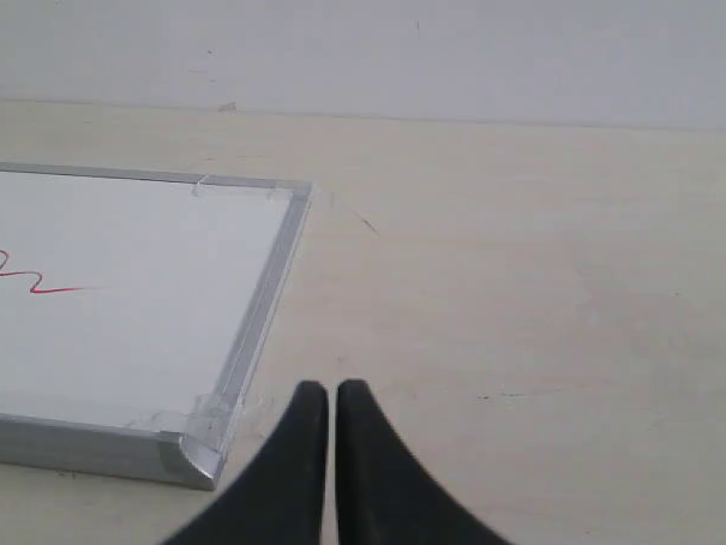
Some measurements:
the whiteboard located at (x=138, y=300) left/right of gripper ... left
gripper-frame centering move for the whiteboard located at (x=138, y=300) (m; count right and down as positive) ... (-0.135, 0.095)
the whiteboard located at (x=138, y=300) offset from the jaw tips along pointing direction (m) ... 0.274
